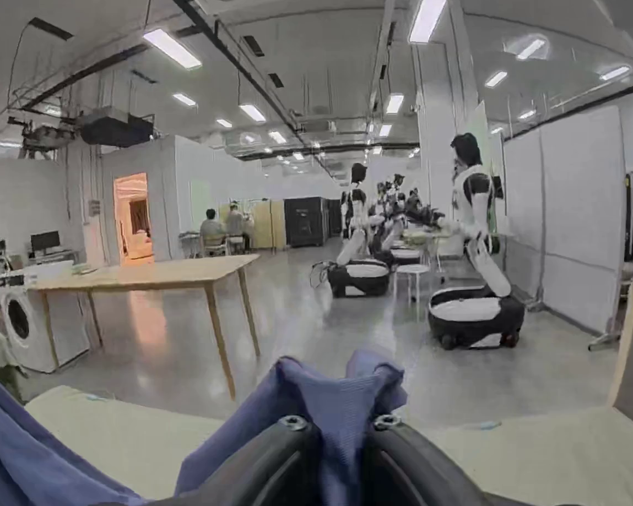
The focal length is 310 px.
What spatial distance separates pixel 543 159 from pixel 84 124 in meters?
7.548

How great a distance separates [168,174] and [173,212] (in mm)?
859

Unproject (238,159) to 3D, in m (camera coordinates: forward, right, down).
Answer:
(8.830, -2.320, -2.764)

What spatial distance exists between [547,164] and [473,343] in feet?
6.012

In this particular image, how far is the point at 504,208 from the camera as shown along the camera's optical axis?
3283 millimetres

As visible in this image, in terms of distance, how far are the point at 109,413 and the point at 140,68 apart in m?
8.500

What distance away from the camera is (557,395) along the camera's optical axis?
4.113 ft

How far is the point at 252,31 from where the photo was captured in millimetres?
5689

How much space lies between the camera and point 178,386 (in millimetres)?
1861

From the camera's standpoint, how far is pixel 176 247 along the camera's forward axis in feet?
21.828

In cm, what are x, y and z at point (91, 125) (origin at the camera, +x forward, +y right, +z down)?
(503.5, -461.1, -264.3)

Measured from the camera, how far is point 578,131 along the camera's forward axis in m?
1.791

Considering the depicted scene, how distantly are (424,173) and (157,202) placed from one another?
5.762m

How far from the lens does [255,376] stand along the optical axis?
6.476ft

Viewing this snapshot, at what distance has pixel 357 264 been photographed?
11.798 feet

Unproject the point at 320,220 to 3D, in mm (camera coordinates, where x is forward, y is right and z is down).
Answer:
(8013, 94, -837)

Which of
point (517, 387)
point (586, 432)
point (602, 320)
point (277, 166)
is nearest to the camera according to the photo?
point (586, 432)

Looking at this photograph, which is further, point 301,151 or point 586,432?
point 301,151

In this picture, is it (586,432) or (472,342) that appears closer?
(586,432)

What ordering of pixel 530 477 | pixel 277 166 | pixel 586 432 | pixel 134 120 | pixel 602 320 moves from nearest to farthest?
pixel 530 477 → pixel 586 432 → pixel 602 320 → pixel 134 120 → pixel 277 166

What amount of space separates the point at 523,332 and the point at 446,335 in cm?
74.1

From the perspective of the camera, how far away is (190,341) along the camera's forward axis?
8.818ft

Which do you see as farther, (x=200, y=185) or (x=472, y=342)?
(x=200, y=185)
